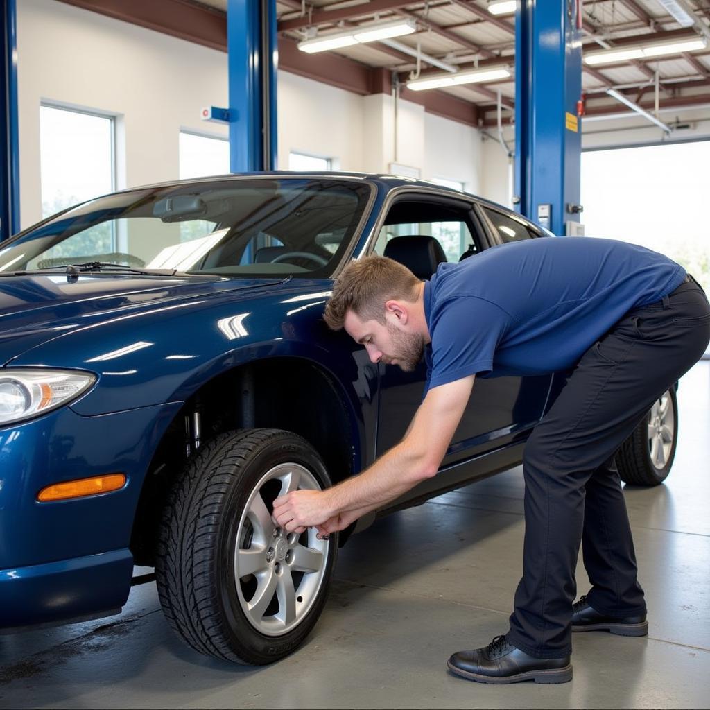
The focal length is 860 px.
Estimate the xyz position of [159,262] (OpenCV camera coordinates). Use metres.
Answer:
(-0.63, -0.30, 2.75)

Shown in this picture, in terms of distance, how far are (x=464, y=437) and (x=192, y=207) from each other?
1.23 meters

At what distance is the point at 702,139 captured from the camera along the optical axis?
56.3 ft

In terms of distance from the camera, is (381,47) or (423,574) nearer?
(423,574)

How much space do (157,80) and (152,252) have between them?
9750mm

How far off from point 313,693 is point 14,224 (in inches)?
241

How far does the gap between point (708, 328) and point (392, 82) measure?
48.6ft

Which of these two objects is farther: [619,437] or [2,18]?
[2,18]

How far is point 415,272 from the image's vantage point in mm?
3113

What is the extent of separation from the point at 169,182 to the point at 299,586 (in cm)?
171

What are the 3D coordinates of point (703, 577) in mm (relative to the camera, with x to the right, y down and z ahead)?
(1203, 770, 2973)

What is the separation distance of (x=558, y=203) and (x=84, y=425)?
518 centimetres

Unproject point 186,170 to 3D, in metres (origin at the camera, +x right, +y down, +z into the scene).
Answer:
(-2.43, -2.65, 12.41)

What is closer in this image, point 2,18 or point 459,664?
point 459,664

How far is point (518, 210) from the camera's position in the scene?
7164 mm

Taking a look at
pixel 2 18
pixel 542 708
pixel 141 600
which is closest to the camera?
pixel 542 708

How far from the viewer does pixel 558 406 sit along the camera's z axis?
2.18 metres

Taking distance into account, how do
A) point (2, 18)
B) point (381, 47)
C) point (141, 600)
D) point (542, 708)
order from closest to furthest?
1. point (542, 708)
2. point (141, 600)
3. point (2, 18)
4. point (381, 47)

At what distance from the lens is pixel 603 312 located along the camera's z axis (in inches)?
85.5

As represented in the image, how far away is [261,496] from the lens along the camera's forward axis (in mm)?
2234

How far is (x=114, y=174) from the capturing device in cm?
1130

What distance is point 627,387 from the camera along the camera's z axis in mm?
2164

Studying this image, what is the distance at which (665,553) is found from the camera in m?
3.26
